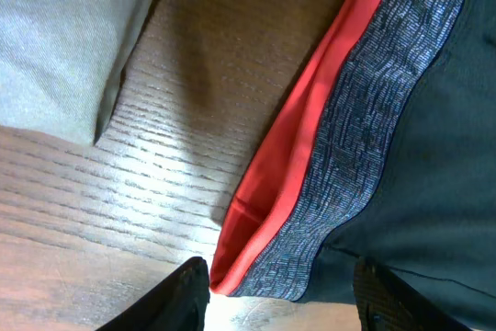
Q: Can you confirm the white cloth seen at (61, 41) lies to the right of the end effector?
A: no
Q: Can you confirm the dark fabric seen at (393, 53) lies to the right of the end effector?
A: yes
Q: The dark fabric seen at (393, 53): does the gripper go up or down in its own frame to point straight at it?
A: It's up in the gripper's frame.
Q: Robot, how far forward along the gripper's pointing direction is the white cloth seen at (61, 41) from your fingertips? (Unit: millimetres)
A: It's 22 mm.
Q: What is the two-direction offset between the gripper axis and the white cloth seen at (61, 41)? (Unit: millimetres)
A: Move the gripper 63 mm left and 67 mm up.
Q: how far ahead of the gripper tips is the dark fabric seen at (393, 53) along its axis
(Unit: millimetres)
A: Still 73 mm.
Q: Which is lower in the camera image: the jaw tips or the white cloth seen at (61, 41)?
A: The jaw tips are lower in the camera image.
